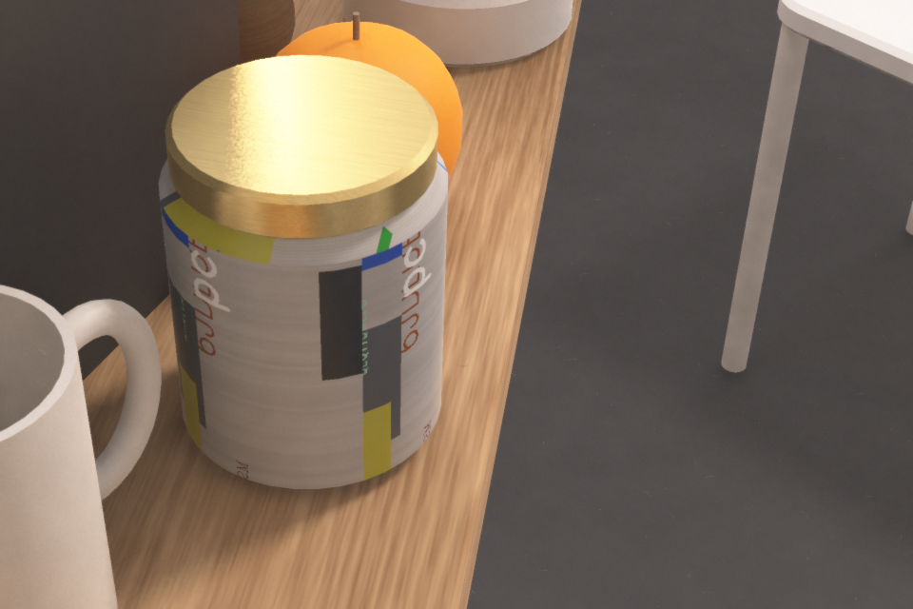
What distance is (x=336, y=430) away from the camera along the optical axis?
0.472 metres

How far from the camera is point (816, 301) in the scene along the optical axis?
6.162 feet

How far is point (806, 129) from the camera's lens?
2.174 meters

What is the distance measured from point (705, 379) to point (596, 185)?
388 mm

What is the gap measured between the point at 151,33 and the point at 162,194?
77 mm

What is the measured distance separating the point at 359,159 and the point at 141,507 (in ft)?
0.438

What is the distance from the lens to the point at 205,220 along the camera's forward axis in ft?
1.442

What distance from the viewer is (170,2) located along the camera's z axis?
1.680 ft

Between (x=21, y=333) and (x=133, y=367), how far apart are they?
4.3cm

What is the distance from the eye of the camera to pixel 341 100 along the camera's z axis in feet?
1.514

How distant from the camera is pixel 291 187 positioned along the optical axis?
16.77 inches

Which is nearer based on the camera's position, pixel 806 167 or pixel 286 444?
pixel 286 444

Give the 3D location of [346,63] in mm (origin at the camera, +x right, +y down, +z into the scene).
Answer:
(-33, -73, 478)

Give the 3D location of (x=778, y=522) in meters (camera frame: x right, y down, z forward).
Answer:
(0.325, 0.220, 1.595)

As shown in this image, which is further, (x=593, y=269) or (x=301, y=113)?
(x=593, y=269)

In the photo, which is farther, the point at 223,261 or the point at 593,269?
the point at 593,269

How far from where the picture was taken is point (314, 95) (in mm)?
463
